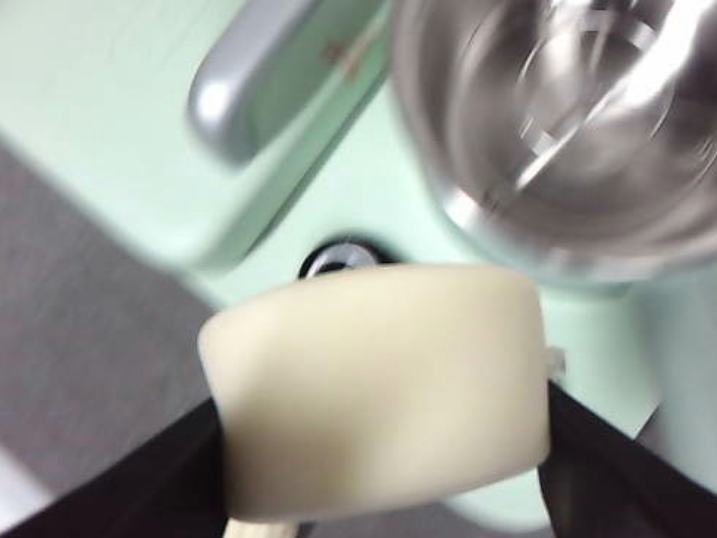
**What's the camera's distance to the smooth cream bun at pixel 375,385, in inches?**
4.1 in

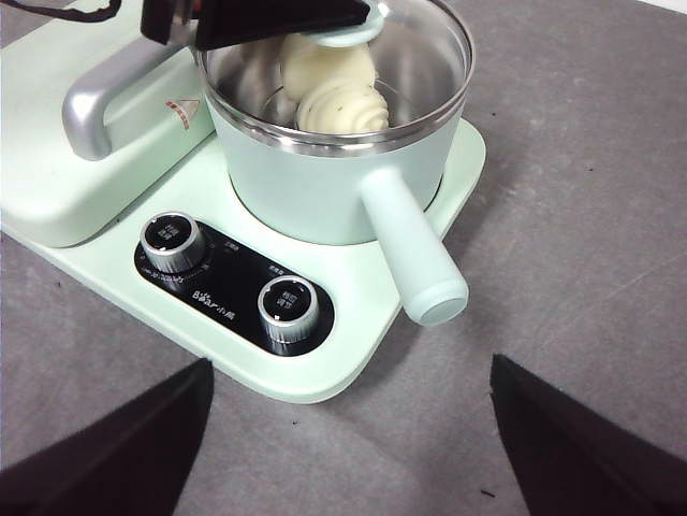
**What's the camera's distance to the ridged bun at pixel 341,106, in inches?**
11.4 in

